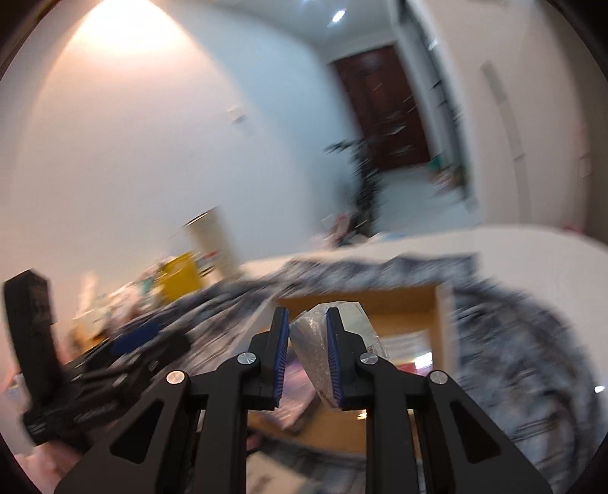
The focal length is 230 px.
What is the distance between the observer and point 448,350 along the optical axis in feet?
0.498

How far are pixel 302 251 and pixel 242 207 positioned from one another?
1.988ft

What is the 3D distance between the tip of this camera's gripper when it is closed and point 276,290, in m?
0.270

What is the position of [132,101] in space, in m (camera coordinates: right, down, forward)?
(-0.696, -0.622, 0.604)

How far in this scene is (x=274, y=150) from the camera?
1456 millimetres

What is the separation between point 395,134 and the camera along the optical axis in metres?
3.284

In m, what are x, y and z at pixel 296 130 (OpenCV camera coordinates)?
(-0.052, -1.022, 1.746)

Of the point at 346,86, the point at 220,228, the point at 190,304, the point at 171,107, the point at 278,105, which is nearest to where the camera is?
the point at 190,304

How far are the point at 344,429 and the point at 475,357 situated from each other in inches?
5.41

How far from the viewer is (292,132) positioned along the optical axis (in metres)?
1.679

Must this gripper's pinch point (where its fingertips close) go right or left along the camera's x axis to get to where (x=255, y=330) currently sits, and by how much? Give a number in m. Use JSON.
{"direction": "left", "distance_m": 0.065}

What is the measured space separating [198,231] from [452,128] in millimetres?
2420

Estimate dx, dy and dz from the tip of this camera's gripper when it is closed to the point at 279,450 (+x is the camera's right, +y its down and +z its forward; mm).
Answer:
(-23, 150, 34)

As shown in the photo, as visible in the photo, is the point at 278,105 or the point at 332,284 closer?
the point at 332,284

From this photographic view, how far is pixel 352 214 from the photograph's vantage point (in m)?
1.829

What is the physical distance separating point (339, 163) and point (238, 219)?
1791 millimetres

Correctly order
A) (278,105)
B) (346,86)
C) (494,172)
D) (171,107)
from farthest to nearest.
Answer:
(346,86)
(278,105)
(494,172)
(171,107)

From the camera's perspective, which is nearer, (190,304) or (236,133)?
(190,304)

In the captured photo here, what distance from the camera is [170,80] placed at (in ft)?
2.449

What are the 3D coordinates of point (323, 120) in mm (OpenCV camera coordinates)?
(227, -1497, 2307)

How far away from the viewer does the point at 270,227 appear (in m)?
1.366

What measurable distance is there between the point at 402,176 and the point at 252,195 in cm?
284.3

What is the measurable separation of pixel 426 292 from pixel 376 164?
3.970 m

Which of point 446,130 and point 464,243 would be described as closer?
point 464,243

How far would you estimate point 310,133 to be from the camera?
1975 mm

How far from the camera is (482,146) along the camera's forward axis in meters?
0.898

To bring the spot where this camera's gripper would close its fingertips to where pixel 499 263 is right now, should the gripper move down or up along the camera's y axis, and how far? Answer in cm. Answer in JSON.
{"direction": "up", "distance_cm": 2.3}
